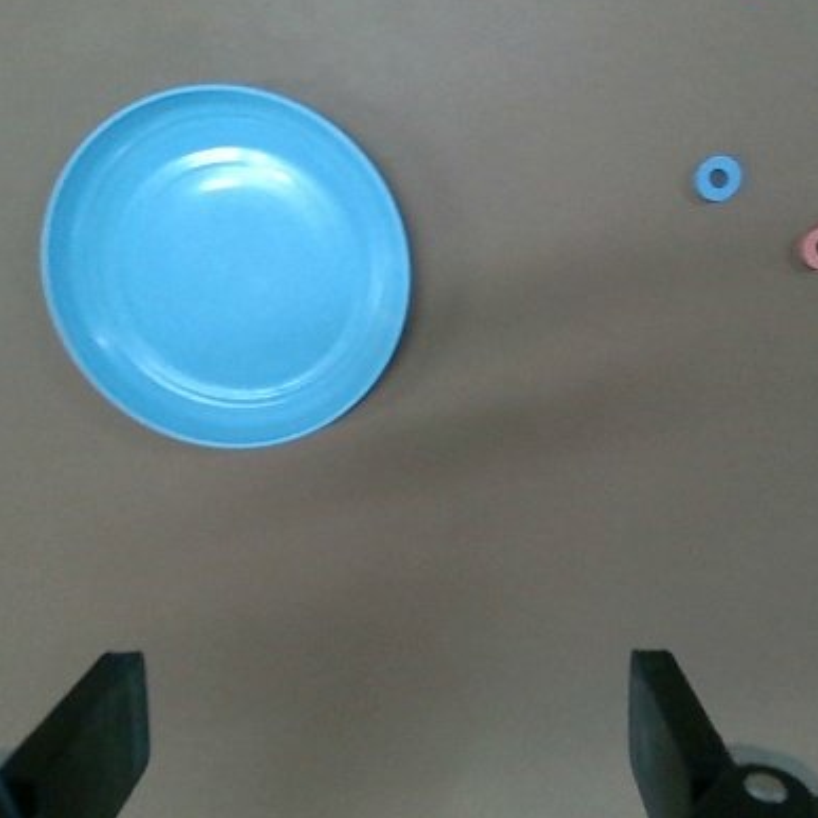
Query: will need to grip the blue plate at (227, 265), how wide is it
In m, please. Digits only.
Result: 0.197
